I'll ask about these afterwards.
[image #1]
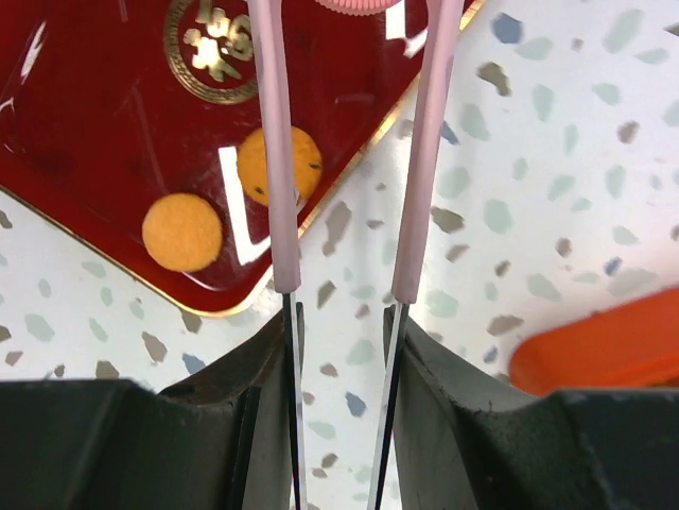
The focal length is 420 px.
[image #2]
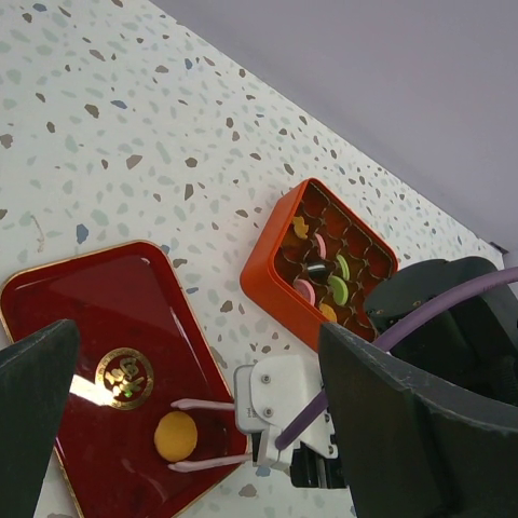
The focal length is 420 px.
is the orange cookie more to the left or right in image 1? Left.
